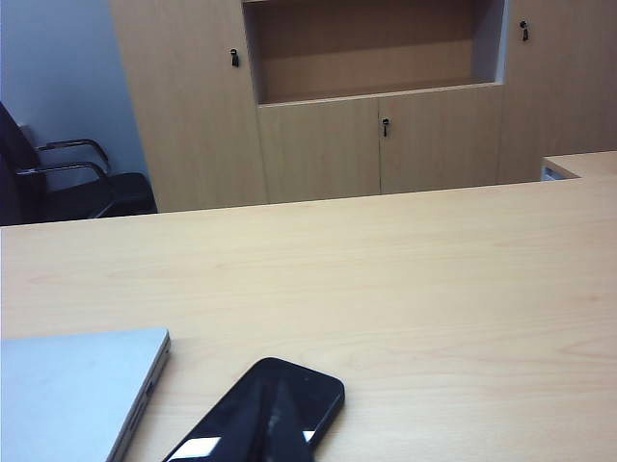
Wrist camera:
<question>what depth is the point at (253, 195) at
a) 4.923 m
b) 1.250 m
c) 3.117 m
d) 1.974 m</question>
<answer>d</answer>
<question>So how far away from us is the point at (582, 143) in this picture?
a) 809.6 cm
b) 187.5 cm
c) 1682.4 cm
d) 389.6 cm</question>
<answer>b</answer>
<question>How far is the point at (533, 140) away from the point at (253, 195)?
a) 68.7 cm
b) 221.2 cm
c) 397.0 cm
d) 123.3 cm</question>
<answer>d</answer>
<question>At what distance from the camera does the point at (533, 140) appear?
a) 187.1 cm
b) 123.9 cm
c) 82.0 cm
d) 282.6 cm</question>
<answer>a</answer>
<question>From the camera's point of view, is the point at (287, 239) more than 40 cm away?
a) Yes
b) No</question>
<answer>a</answer>
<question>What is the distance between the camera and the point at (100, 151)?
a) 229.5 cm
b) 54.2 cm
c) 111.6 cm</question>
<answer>a</answer>
